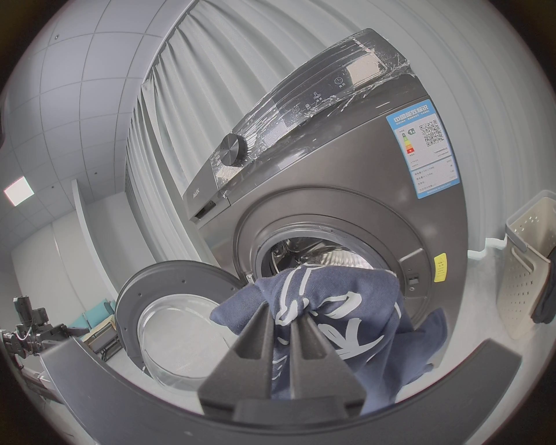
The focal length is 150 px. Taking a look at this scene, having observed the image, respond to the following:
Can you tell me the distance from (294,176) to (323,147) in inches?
2.35

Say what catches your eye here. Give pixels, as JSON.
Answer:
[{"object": "shirt", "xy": [359, 302]}]

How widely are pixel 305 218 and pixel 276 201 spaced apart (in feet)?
0.197

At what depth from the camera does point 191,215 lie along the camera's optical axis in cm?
40.6

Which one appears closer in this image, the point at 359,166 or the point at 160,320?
the point at 359,166

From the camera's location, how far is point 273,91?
0.185m

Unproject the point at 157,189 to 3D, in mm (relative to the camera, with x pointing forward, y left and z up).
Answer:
(1235, 1214, 327)

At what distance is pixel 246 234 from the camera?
342mm

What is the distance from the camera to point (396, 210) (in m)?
0.170

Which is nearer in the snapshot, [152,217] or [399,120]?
[399,120]

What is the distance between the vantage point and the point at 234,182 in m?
0.279

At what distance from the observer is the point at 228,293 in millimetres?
364

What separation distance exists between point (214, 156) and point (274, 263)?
0.327 metres

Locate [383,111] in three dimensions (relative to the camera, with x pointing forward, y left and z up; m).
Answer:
(0.130, -0.124, 0.131)

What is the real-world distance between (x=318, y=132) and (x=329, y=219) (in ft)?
0.424

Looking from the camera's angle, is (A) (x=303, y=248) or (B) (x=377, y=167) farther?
(A) (x=303, y=248)

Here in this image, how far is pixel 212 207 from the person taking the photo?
35.3cm

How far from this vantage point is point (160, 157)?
112.7 cm
